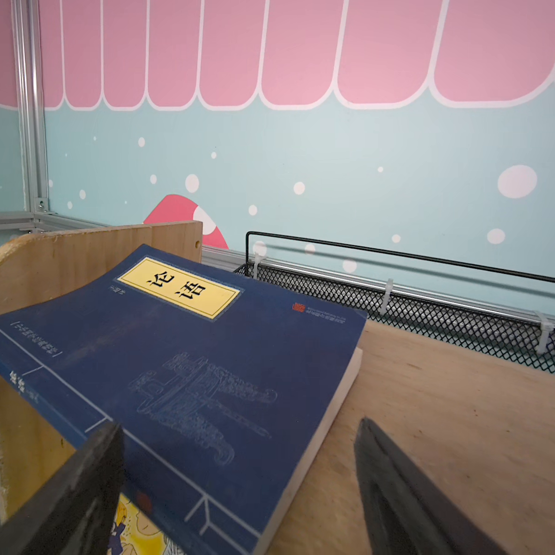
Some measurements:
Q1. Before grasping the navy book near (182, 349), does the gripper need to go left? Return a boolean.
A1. true

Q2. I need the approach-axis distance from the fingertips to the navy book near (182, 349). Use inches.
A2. 2.4 in

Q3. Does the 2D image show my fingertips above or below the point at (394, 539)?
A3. above

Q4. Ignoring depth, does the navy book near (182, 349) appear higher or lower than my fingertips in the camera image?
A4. higher

